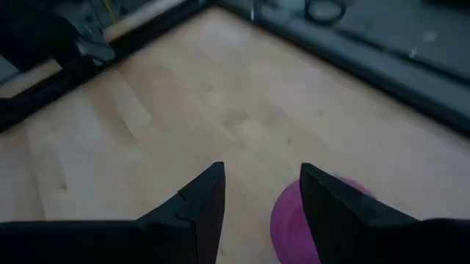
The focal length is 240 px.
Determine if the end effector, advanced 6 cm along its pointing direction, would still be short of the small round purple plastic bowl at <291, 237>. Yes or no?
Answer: yes
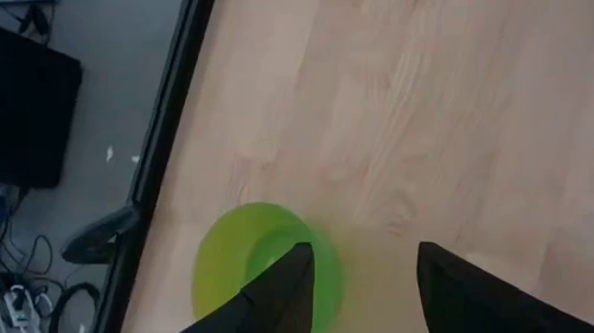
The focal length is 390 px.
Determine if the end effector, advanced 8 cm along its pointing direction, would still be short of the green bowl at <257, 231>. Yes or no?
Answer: yes
